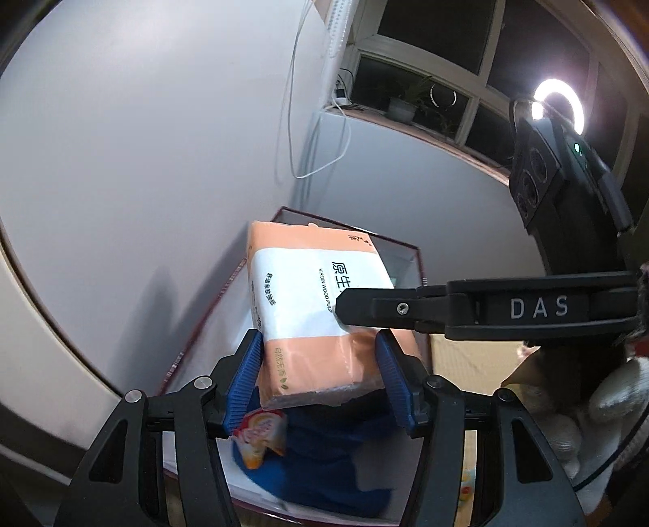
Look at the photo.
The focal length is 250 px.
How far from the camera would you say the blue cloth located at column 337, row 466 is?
16.2 cm.
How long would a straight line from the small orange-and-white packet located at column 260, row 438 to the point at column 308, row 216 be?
Close to 24.3 cm.
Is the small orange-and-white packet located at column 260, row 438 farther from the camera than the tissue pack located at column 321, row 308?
yep
